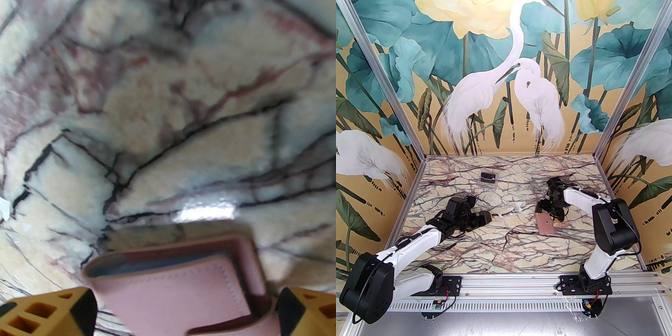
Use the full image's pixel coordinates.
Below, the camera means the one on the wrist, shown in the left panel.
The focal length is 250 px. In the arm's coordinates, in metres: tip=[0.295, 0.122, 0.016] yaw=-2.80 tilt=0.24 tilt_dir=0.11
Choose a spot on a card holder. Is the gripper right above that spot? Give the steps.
Card holder: pixel (167, 289)
Where the gripper would land: (195, 285)
Offset right in the picture ≈ -0.010 m
Offset up in the picture ≈ -0.001 m
Picture right, in the arm's axes = (cos(yaw), sin(yaw)) = (cos(-2.80), sin(-2.80)) = (-0.942, -0.335)
Picture up, in the arm's axes = (-sin(yaw), cos(yaw)) = (0.335, -0.942)
Move = offset right × picture right + offset up × picture up = -0.010 × (-0.942, -0.335) + (-0.001) × (0.335, -0.942) = (0.009, 0.004) m
New position = tip + move = (0.295, 0.122) + (0.009, 0.004) = (0.304, 0.126) m
Distance to move = √(0.009² + 0.004²) = 0.010 m
Lined up (within 0.02 m)? 0.010 < 0.02, so yes
